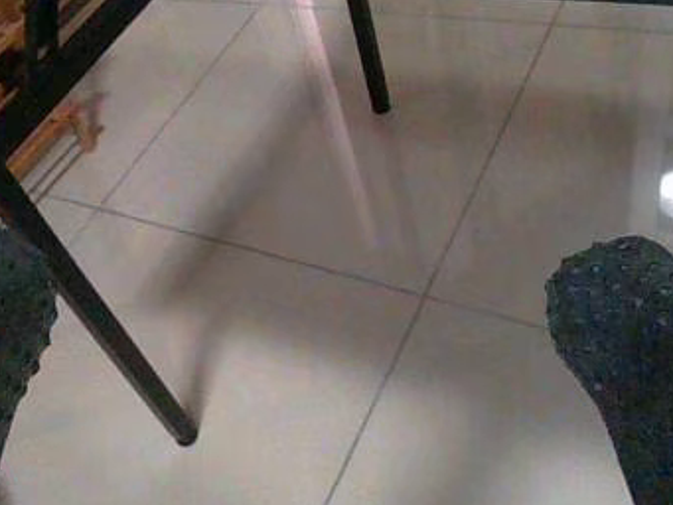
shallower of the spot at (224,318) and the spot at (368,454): The spot at (368,454)
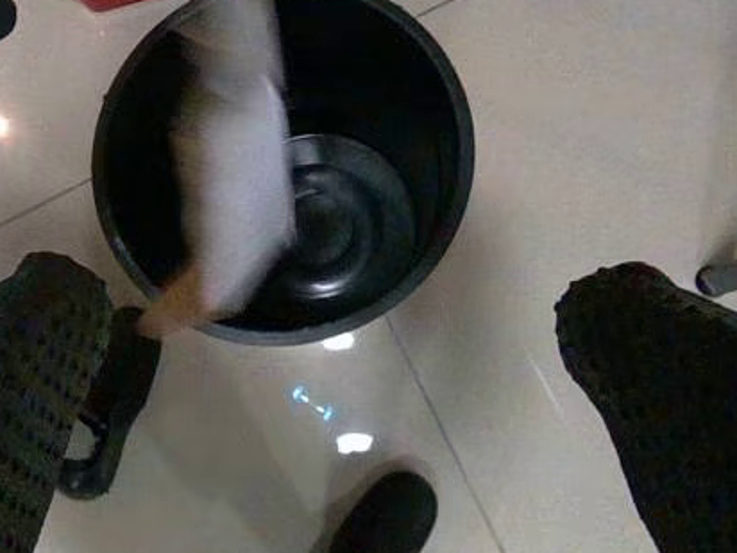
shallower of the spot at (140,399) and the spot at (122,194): The spot at (122,194)
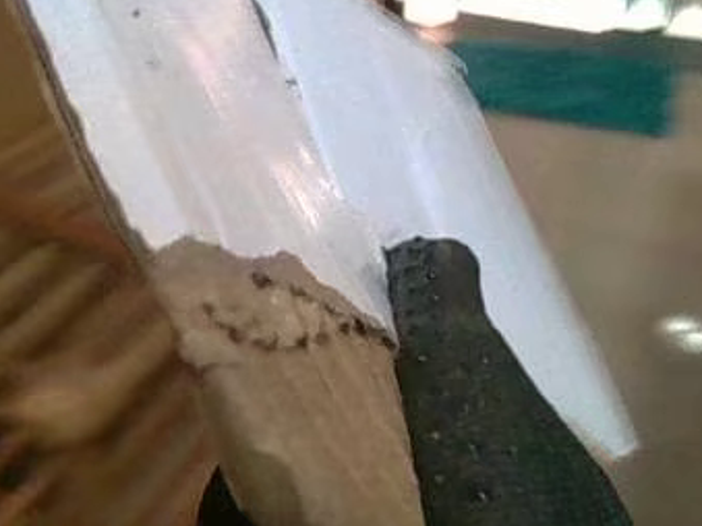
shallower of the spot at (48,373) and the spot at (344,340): The spot at (344,340)
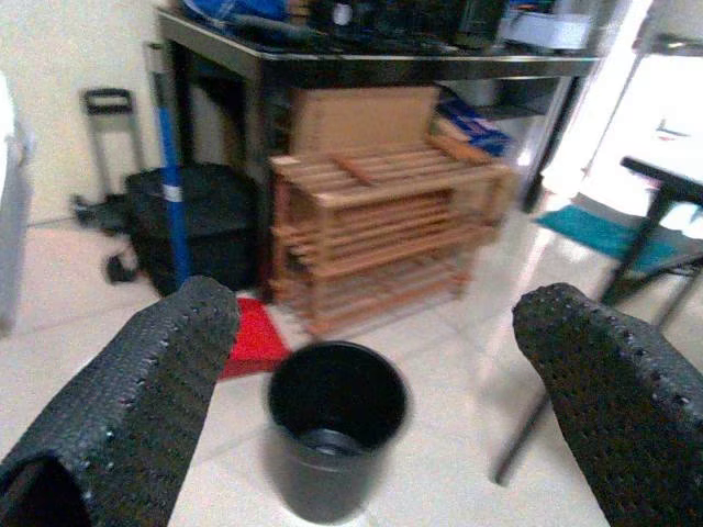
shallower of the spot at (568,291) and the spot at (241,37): The spot at (568,291)
